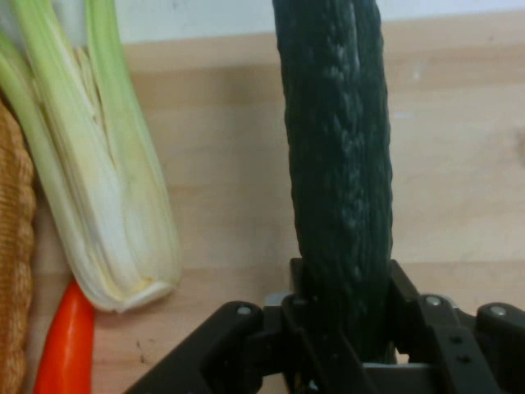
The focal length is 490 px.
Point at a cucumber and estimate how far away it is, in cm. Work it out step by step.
Position in the image: (329, 38)
Endpoints: (292, 184), (391, 174)
Size in the image = sqrt((391 - 292)^2 + (184 - 174)^2) = 100 px
Actual size: about 3.1 cm
Depth = focal length * actual size / size in the image = 490 * 3.1 / 100 = 15.2 cm
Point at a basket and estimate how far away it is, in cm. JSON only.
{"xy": [17, 194], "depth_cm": 24.2}
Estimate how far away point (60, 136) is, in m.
0.258
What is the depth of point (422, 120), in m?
0.275
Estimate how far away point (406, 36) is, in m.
0.283
